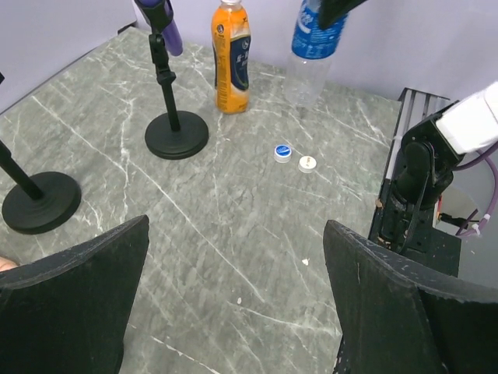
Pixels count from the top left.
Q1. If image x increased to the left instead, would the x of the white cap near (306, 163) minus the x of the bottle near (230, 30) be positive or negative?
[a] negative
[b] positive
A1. a

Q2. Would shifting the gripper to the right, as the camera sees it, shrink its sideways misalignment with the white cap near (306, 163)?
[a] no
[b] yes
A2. b

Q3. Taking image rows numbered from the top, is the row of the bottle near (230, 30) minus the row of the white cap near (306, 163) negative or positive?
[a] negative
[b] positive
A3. a

